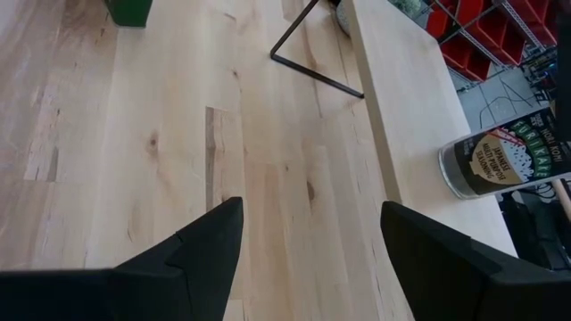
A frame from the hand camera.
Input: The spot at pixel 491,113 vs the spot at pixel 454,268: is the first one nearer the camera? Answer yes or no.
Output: no
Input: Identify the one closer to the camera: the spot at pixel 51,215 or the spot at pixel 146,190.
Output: It's the spot at pixel 51,215.
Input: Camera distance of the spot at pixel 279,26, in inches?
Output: The depth is 17.9 in.
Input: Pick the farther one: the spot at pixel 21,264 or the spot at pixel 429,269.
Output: Looks like the spot at pixel 21,264.
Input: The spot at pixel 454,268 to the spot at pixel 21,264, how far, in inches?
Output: 9.7 in or so.
